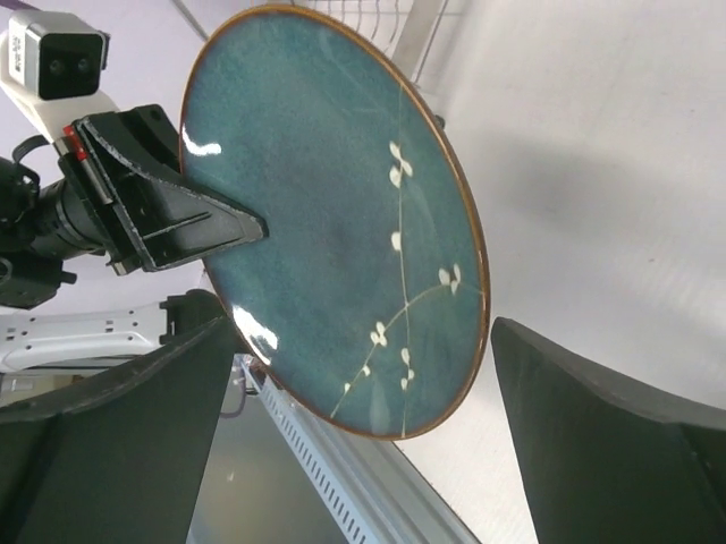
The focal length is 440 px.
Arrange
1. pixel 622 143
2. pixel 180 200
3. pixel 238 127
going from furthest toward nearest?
1. pixel 622 143
2. pixel 180 200
3. pixel 238 127

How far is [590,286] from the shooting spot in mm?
324

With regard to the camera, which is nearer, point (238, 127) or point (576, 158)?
point (238, 127)

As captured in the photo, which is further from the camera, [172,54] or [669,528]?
[172,54]

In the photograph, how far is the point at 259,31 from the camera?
0.184 meters

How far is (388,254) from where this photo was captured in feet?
0.630

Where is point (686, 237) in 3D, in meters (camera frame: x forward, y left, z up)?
(0.281, -0.207, 0.026)

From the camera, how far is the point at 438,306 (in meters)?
0.174

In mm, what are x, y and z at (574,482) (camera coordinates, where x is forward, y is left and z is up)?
(91, -43, -42)

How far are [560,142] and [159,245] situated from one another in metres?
0.313

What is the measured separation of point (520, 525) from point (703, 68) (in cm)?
34.8

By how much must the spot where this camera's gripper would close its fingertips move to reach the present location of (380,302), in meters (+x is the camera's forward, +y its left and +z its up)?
(0.059, -0.009, 0.006)

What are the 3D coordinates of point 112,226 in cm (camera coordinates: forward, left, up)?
(27.6, 15.8, 3.3)

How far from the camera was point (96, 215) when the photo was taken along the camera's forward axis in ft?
0.882

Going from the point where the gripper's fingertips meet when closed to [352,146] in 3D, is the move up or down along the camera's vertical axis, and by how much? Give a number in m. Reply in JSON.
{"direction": "up", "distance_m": 0.072}

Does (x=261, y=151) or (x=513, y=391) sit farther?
(x=261, y=151)

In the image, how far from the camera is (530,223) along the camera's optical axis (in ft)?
1.208

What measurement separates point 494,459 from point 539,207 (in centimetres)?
21.1

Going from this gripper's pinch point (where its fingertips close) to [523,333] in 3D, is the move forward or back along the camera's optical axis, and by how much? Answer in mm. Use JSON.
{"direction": "back", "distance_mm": 25}

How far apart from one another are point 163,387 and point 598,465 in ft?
0.298

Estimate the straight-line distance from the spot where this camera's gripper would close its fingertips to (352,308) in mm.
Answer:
79

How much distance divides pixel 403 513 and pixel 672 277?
0.315 metres

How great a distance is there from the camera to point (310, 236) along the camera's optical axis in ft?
0.765

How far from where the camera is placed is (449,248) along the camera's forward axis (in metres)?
0.160

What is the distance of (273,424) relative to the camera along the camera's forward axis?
632mm

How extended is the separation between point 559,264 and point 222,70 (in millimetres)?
272

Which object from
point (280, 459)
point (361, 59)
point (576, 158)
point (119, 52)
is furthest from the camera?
point (119, 52)
